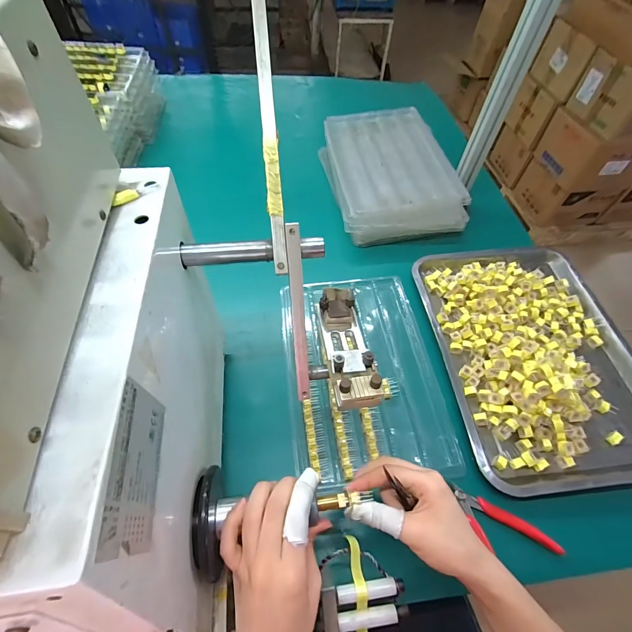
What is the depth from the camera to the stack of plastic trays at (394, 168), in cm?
69.1
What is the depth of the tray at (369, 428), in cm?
50.3
